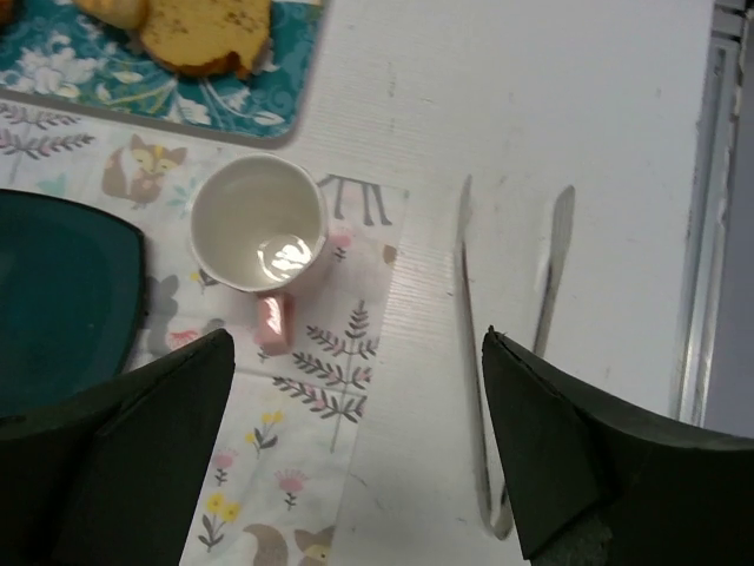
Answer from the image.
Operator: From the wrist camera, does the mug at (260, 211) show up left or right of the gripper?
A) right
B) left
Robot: B)
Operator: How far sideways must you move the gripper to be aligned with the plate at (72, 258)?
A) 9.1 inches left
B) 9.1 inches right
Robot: A)
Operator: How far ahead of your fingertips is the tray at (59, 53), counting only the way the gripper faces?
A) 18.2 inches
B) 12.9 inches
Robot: B)
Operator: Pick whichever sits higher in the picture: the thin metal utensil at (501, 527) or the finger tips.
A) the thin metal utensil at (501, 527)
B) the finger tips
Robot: B)
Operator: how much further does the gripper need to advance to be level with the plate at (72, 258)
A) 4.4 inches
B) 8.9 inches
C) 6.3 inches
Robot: C)
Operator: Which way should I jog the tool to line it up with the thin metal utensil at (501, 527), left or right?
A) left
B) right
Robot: B)
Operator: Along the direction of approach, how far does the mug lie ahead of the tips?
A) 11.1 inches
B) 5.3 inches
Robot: B)
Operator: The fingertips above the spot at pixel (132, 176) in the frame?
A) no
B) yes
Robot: A)
